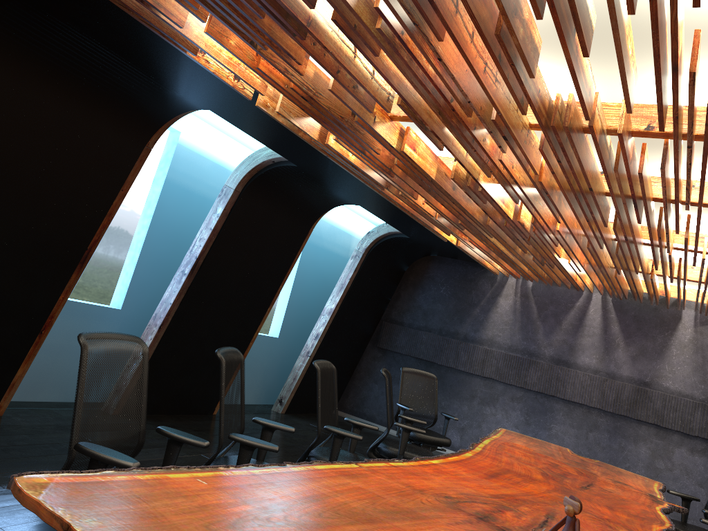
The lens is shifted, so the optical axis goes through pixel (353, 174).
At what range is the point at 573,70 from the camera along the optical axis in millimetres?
2774

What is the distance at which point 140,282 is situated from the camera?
7265 millimetres

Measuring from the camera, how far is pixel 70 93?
15.9 feet

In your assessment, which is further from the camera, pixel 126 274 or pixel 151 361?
pixel 126 274

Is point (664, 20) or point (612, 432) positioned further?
point (612, 432)

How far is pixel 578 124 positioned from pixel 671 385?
21.7ft

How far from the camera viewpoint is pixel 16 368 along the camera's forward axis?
17.6ft

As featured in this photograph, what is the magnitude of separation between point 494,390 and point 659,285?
295 centimetres

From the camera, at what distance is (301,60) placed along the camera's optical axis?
3.51 m

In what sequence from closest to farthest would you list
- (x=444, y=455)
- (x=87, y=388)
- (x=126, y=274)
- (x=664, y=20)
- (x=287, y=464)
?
(x=664, y=20) → (x=87, y=388) → (x=287, y=464) → (x=444, y=455) → (x=126, y=274)

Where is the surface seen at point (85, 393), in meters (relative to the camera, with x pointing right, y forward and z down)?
(-1.20, 2.71, 0.98)

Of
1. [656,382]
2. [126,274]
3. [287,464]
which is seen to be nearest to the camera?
[287,464]

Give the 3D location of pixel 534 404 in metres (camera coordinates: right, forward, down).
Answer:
(2.75, 9.23, 3.49)

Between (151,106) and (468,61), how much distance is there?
11.0 feet

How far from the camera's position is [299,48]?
3.48 metres

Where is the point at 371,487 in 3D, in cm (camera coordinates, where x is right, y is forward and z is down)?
(9, 304, 157)

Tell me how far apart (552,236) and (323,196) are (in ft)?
9.27

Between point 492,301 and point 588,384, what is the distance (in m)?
1.88

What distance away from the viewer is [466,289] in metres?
10.3

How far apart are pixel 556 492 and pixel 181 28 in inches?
155

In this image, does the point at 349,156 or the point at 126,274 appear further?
the point at 126,274

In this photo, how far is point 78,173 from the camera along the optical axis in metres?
5.17

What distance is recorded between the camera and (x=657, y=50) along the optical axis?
244 cm
